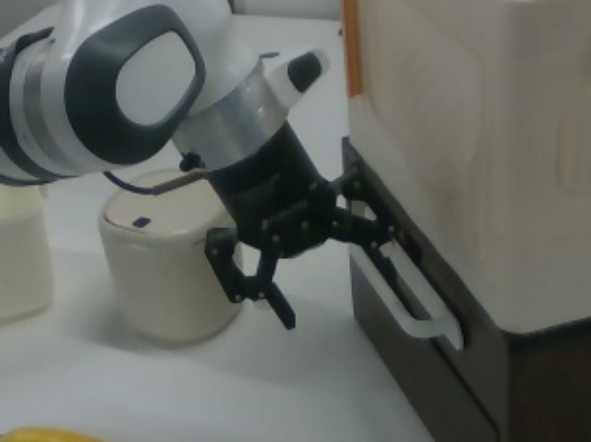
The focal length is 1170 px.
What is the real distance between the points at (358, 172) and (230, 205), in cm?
9.8
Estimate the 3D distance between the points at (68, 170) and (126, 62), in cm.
9.5
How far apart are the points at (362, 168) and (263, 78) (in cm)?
11.0
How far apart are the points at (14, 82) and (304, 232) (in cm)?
25.9
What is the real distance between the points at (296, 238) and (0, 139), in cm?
24.5
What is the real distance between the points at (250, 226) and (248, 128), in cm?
10.1
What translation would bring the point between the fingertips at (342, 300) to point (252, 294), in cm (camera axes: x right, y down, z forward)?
-7.4, -0.5, -0.5
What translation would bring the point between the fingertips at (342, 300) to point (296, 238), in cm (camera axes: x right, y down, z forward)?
-4.1, -4.9, -4.3
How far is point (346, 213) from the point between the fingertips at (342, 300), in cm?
7.7
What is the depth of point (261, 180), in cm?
85.0
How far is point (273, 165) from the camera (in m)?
0.847
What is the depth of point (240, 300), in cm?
93.8
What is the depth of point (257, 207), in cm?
86.2
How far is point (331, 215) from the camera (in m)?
0.891
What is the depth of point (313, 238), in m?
0.903
